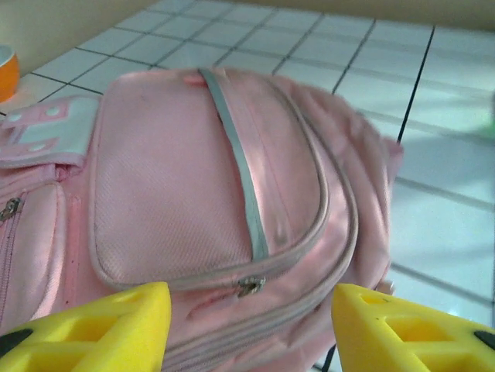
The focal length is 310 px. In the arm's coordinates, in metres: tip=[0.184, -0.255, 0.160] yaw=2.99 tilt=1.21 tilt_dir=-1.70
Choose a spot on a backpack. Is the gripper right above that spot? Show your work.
Backpack: at (194, 171)
Where the gripper would land: below the image
Gap right in the image ~ -0.038 m
Gap up in the image ~ 0.102 m
Image right, in the arm's axes = (cos(yaw), sin(yaw)) = (cos(2.99), sin(2.99)) = (-0.989, 0.151)
Image up, in the arm's axes = (-sin(yaw), cos(yaw)) = (-0.151, -0.989)
Move = gap right * image right + gap up * image up = -0.038 * (-0.989, 0.151) + 0.102 * (-0.151, -0.989) = (0.022, -0.107) m
Goal = tip + move = (0.184, -0.255) + (0.022, -0.107) = (0.206, -0.362) m
Length of the move = sqrt(0.022**2 + (-0.107)**2) = 0.109 m
Lined up (within 0.02 m)? 0.109 >= 0.02, so no
